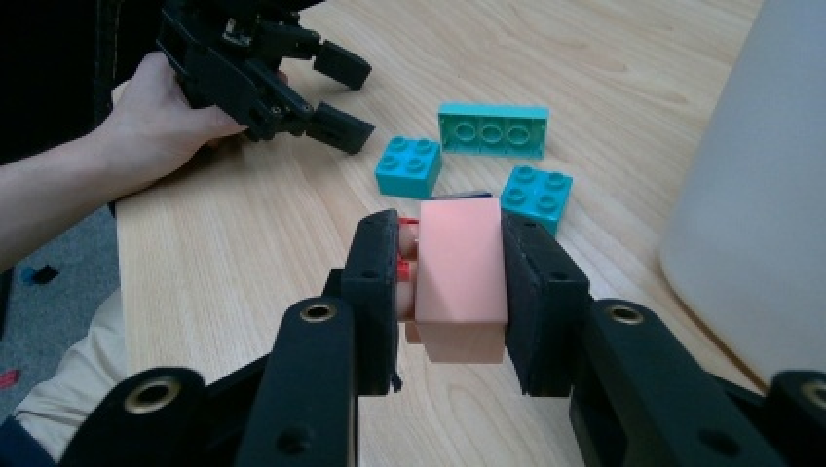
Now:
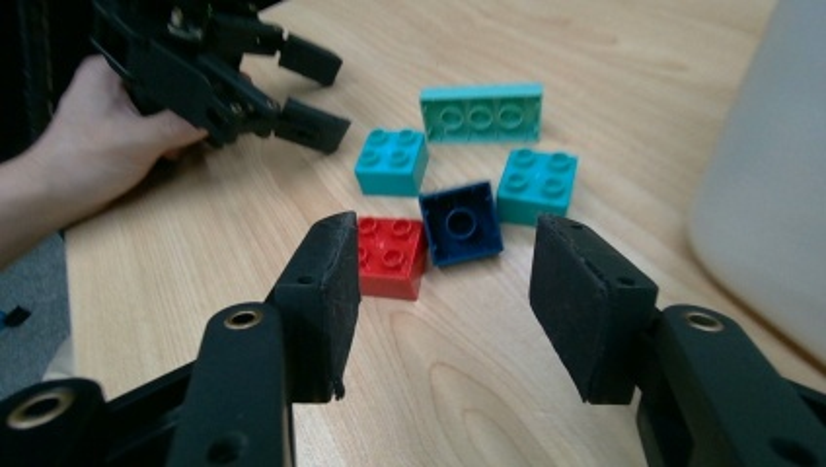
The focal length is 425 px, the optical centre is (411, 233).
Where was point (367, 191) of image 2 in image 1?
[384, 191]
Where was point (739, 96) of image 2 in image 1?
[701, 144]
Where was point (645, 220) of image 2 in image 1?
[627, 239]
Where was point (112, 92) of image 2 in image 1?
[167, 84]
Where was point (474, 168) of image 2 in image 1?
[481, 178]
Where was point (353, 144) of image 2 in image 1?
[375, 147]
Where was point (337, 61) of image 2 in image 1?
[367, 67]
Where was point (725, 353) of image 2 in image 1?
on the gripper
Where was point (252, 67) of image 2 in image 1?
[289, 66]
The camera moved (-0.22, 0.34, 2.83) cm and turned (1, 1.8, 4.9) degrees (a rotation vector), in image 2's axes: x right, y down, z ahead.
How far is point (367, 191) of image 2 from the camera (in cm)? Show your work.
Match in image 1: (384, 191)
Lens distortion: small
Without the rotation = (384, 191) rotated by (-1, -1.8, -4.9) degrees = (367, 201)
Disparity in y = 201 − 191 = 10 px
Pixels from centre = 201 − 233 = -32 px
Depth = (focal length × move down − pixels from centre × move ahead) / disparity = (425 × 0.34 − (-32) × 2.83) / 10 = (144.5 − (-90.56)) / 10 = 235.06 / 10 = 23.5 cm
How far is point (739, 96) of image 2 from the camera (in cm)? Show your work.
Match in image 1: (701, 144)
Lens distortion: small
Without the rotation = (701, 144) rotated by (-1, -1.8, -4.9) degrees = (673, 130)
Disparity in x = 673 − 739 = -66 px
Pixels from centre = 673 − 411 = 262 px
Depth = (focal length × move right − pixels from centre × move ahead) / disparity = (425 × (-0.22) − 262 × 2.83) / (-66) = (-93.5 − 741.46) / (-66) = -834.96 / (-66) = 12.7 cm
